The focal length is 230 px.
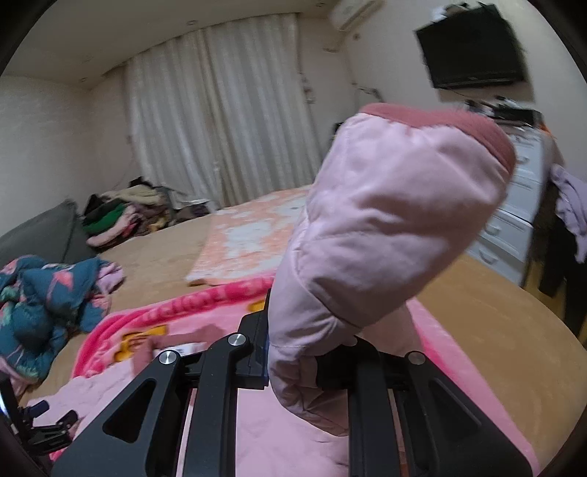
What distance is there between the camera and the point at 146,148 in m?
2.045

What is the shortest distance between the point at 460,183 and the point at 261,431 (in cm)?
32.8

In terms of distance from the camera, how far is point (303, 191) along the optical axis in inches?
57.12

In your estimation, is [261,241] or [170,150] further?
[170,150]

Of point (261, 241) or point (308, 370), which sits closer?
point (308, 370)

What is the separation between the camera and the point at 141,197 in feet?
6.075

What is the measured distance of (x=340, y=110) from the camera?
242.6 cm

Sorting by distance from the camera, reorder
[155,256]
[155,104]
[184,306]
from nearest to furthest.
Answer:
[184,306]
[155,256]
[155,104]

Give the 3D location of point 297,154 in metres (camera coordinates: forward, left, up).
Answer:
(2.512, -0.067, 1.014)

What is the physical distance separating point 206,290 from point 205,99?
2331 millimetres

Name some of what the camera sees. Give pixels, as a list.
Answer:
- wall-mounted television (473, 47)

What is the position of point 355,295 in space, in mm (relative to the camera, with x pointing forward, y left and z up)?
(56, -17, -14)

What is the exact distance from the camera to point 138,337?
470 mm

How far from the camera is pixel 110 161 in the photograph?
6.594 feet

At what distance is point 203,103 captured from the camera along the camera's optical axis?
2.005 m

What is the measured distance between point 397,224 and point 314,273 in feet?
0.085

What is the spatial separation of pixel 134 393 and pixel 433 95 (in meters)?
1.939

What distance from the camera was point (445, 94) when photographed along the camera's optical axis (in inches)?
41.32
